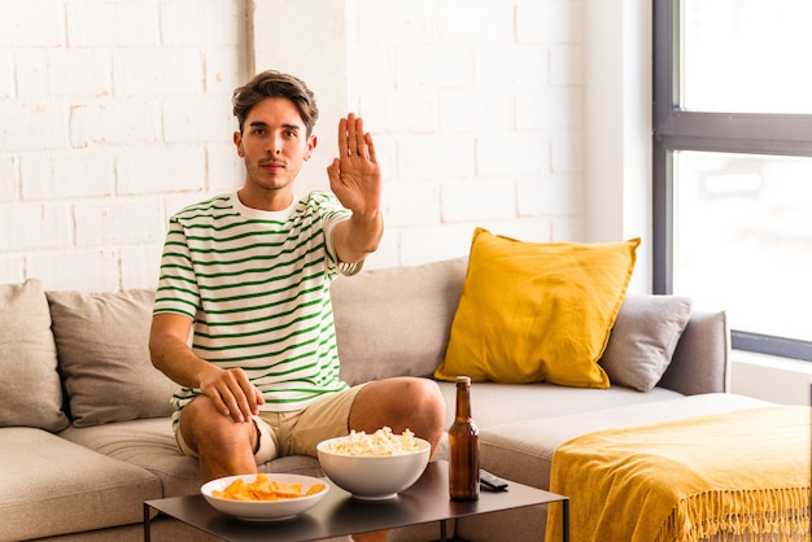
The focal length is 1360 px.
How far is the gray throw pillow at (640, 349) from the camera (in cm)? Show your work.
Opposite edges: (663, 295), (626, 387)
True span across the view ≈ 27.5 cm
Apparent span = √((663 − 626)² + (387 − 295)²) = 99 px
Depth = focal length × true span ÷ apparent span = 1360 × 27.5 ÷ 99 = 377.8 cm
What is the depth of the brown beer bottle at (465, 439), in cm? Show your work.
Opposite edges: (463, 376), (463, 501)
True span across the view ≈ 22.9 cm
Apparent span = 501 − 376 = 125 px
Depth = focal length × true span ÷ apparent span = 1360 × 22.9 ÷ 125 = 249.2 cm
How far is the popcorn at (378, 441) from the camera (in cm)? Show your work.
Opposite edges: (324, 447), (417, 439)
True span across the view ≈ 17.1 cm
Apparent span = √((417 − 324)² + (447 − 439)²) = 93 px
Depth = focal length × true span ÷ apparent span = 1360 × 17.1 ÷ 93 = 250.1 cm
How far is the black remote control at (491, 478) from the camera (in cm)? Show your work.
Opposite edges: (479, 472), (507, 487)
True span across the view ≈ 6.0 cm
Apparent span = √((507 − 479)² + (487 − 472)²) = 32 px
Depth = focal length × true span ÷ apparent span = 1360 × 6.0 ÷ 32 = 255.0 cm
